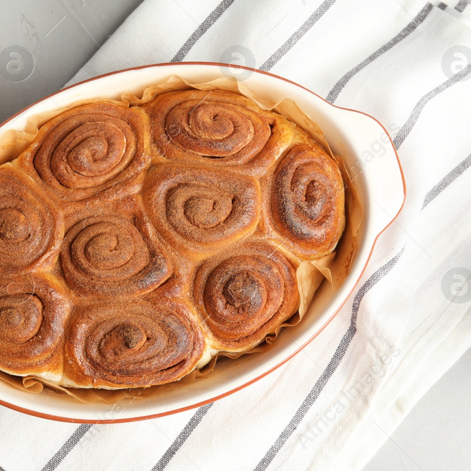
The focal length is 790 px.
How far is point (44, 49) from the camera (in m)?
0.484
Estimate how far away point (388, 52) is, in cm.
46.8
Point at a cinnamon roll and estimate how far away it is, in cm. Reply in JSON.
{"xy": [216, 129], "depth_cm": 39.3}
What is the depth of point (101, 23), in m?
0.486
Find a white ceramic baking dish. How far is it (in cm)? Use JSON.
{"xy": [228, 375], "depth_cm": 39.6}
